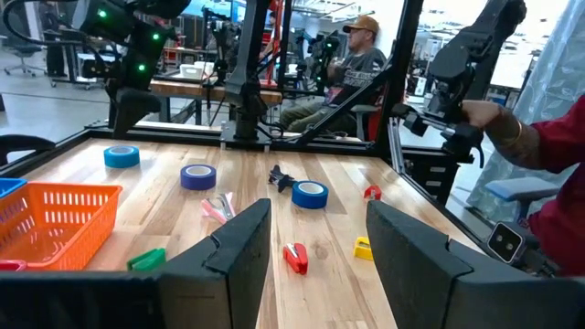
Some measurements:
Operator: What is the camera-frame offset (left/right, up/down, forward/back) of the blue tape roll at <309, 191> relative to the blue basket at <11, 184>? I need it in cm. A rough figure will do. Positive means right and up and forward.
Robot: (36, -2, 18)
Operator: Relative to the blue tape roll at <309, 191>, where is the orange basket at <58, 216> along the camera's left/right, up/down and forward/back axes? I need it in cm. A rough figure will do. Use signs: + is right and up and forward.
Robot: (-33, -2, -15)
Operator: width of the blue tape roll less than 8.7 cm?
Robot: yes
